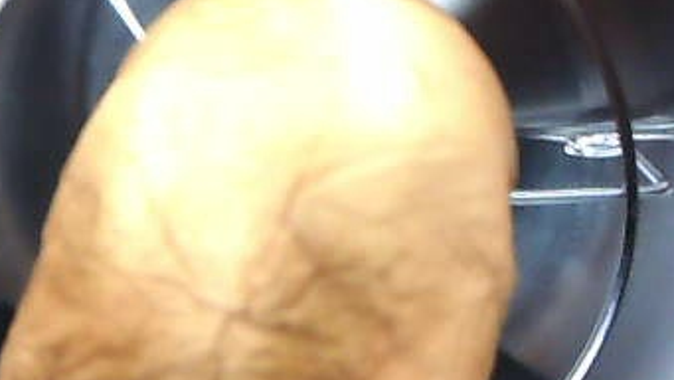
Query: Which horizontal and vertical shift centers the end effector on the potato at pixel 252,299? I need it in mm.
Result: 3 mm to the right and 29 mm up.
